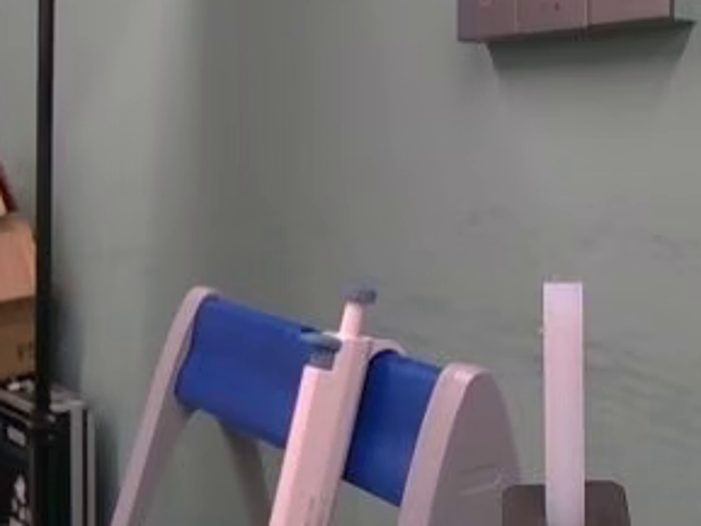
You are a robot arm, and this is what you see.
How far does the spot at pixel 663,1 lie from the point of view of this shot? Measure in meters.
0.727 m
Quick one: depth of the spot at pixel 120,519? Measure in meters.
0.674 m
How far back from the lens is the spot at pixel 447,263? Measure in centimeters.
102.0 cm
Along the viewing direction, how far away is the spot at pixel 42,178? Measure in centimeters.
126.4 cm
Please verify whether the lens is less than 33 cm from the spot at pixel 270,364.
no
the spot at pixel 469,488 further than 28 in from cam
no
